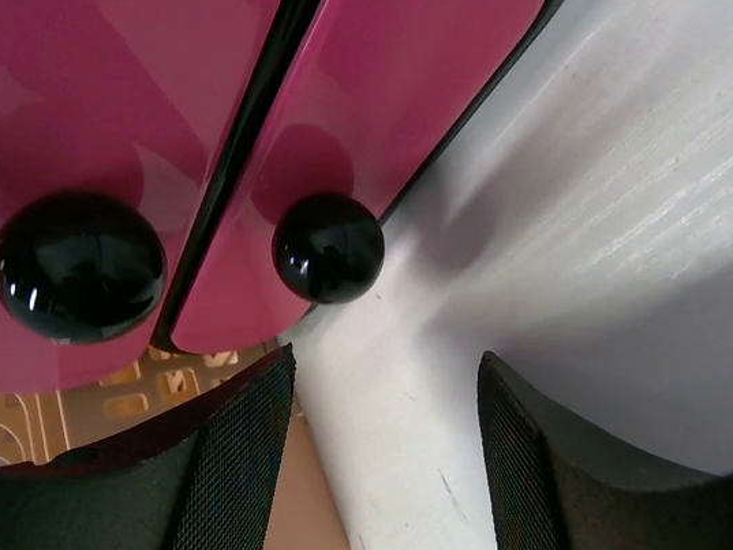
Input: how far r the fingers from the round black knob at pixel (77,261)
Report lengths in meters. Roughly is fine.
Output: Around 0.08 m.
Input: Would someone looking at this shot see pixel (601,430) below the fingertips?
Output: Yes.
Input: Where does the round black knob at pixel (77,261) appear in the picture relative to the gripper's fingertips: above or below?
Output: Above.
